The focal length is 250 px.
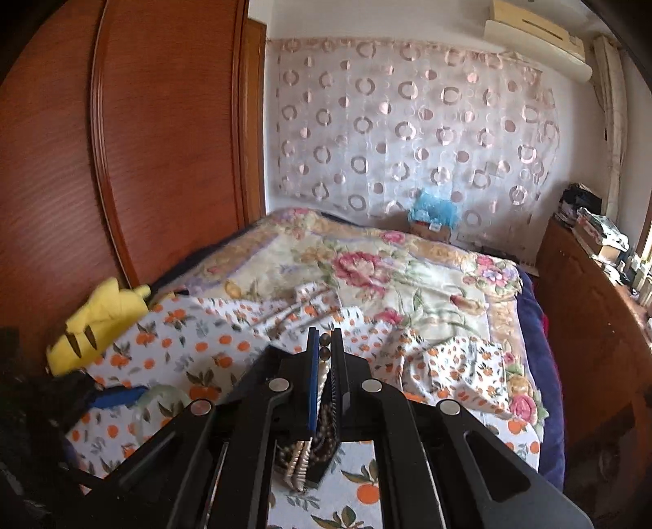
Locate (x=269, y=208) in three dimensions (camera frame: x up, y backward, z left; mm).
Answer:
(641, -2357, 534)

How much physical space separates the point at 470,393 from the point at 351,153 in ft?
5.94

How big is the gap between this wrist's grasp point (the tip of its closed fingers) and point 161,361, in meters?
0.33

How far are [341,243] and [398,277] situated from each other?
13.88 inches

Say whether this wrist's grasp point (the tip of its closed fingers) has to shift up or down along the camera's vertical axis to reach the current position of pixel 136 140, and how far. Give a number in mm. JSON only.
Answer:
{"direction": "up", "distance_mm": 502}

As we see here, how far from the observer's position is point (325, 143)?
5.989 ft

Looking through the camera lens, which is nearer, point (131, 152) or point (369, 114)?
point (131, 152)

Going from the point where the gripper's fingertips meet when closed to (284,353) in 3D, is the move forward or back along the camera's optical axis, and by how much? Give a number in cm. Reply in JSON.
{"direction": "forward", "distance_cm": 15.5}

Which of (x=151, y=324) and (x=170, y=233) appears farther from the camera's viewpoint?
(x=170, y=233)

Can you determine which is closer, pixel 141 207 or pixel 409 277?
pixel 141 207

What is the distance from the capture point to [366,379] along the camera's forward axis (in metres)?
0.08

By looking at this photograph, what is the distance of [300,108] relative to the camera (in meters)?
1.73

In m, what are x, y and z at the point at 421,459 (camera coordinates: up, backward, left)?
(-0.046, -0.046, -0.024)

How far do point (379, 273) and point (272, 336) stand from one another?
0.56m

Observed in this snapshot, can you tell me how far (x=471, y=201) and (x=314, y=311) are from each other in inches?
61.59

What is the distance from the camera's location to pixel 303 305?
77.6 cm

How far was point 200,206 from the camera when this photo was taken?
3.300 feet

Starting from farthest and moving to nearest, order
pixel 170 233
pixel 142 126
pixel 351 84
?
pixel 351 84, pixel 170 233, pixel 142 126

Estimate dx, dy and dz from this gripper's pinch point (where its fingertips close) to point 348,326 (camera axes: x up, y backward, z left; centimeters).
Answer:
(-11.9, -61.1, -7.0)

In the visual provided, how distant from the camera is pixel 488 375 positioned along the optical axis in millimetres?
587

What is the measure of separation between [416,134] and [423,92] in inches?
13.32

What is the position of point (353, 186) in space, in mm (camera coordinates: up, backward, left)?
(716, -1941, -230)

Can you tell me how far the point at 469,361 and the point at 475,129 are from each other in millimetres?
1589

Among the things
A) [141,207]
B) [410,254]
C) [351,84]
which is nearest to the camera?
[141,207]

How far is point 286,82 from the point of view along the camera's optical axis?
1.62m

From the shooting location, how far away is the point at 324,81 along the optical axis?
1530mm

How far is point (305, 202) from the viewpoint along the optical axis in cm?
218.4
